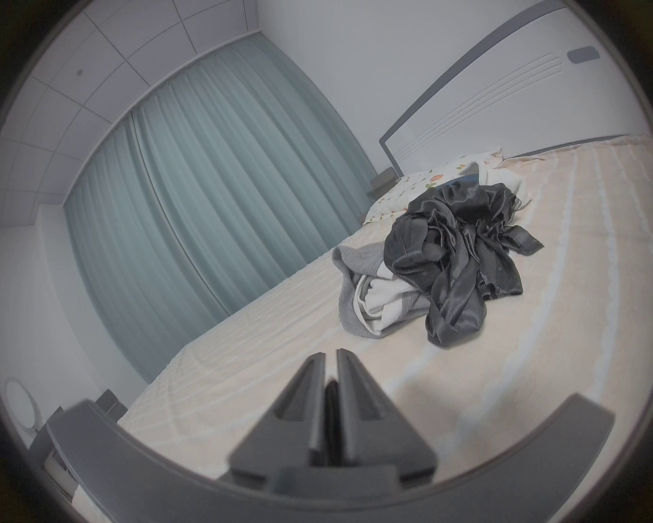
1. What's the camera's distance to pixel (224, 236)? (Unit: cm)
Pixel (224, 236) sits about 126.7 centimeters away.
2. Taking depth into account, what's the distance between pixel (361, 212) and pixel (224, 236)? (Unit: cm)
The distance is about 115.2 centimeters.
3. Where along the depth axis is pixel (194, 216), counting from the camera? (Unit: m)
1.198 meters or so.
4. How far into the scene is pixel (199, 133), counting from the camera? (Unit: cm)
109.7 centimeters from the camera.
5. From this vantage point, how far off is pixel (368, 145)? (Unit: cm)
124.4 centimeters from the camera.
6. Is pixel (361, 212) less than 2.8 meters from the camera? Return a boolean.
True
